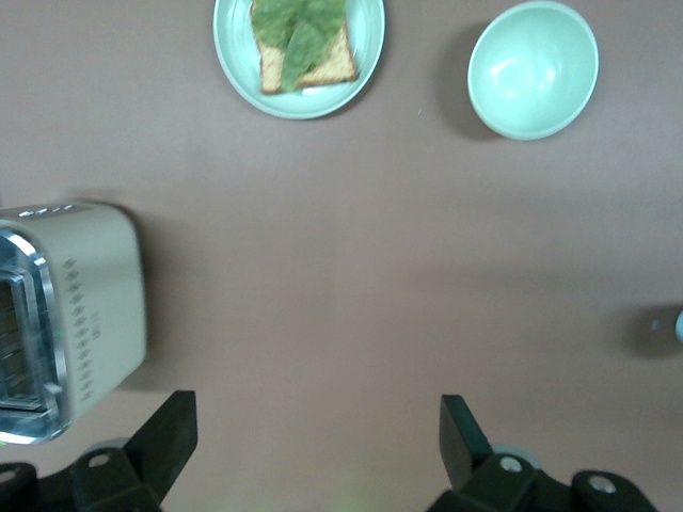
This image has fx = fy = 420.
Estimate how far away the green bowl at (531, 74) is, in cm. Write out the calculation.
Actual span ≈ 13.3 cm
Edge pixels: (469, 70), (597, 70)
Span in the image = 597 - 469 = 128 px
Distance = focal length * actual span / span in the image = 420 * 13.3 / 128 = 43.6 cm
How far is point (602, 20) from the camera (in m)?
0.47
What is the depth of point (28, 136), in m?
0.55
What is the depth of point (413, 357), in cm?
58.9
